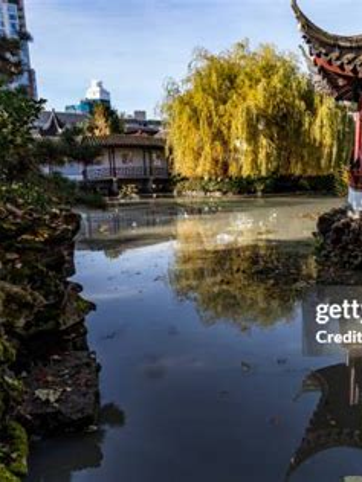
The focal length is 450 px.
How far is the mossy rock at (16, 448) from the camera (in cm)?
253.3
